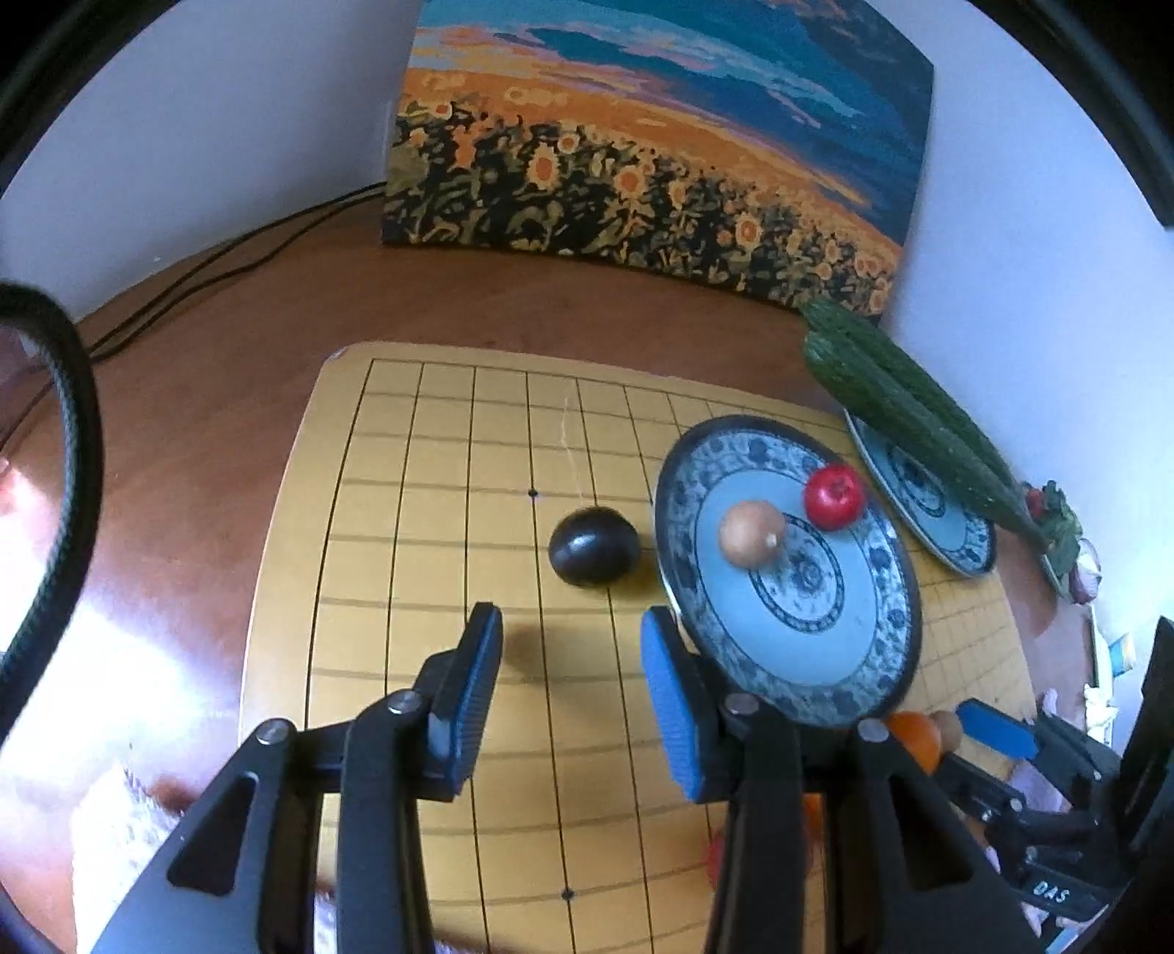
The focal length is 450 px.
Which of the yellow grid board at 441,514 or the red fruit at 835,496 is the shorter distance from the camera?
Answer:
yellow grid board
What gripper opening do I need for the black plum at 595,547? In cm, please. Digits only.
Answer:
2.9
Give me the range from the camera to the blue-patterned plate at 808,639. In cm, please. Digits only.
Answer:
15.1
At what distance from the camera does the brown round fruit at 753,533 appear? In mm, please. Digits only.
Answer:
150
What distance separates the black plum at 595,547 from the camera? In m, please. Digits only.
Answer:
0.136
